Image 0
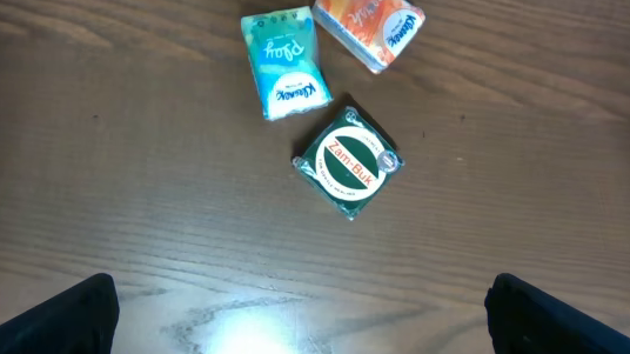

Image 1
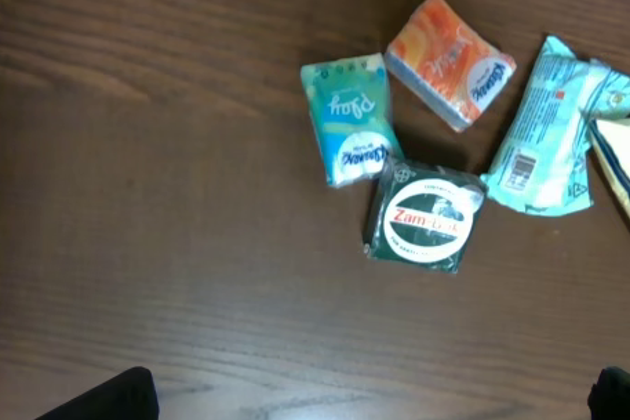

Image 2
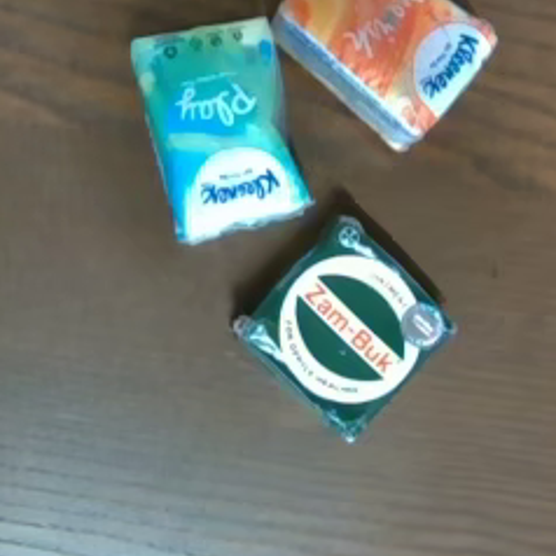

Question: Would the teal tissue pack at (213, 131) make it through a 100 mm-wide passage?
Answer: yep

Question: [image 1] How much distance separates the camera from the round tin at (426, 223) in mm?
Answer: ~277 mm

